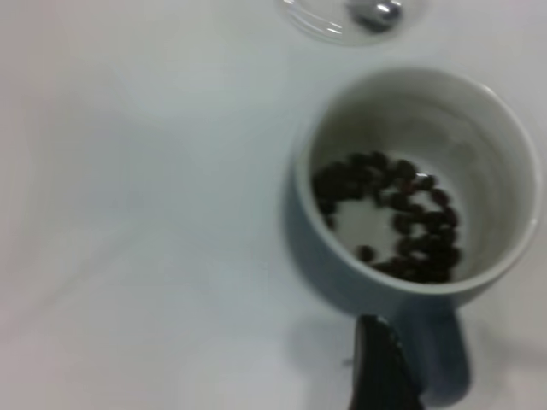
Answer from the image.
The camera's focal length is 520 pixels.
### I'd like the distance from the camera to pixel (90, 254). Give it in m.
0.262 m

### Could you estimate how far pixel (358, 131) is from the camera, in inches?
9.9 in

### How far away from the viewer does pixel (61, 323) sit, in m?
0.255 m

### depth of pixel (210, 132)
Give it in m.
0.278 m

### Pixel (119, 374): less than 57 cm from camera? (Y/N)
Y

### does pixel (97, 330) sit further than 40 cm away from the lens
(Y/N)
N

